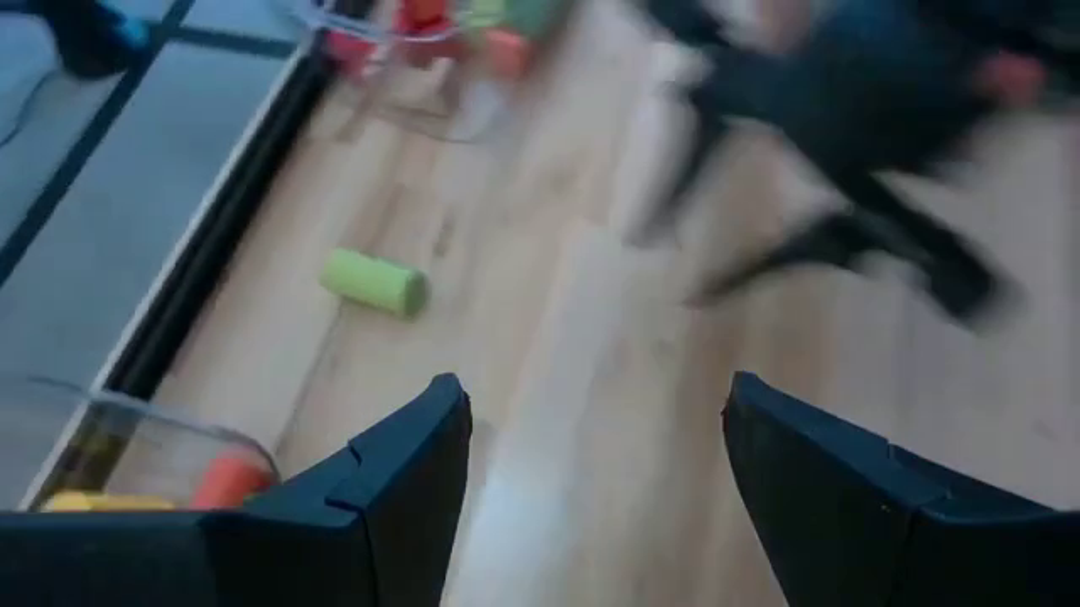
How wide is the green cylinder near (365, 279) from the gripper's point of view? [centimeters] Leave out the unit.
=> 2.9
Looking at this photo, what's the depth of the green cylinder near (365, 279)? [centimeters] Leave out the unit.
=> 35.3
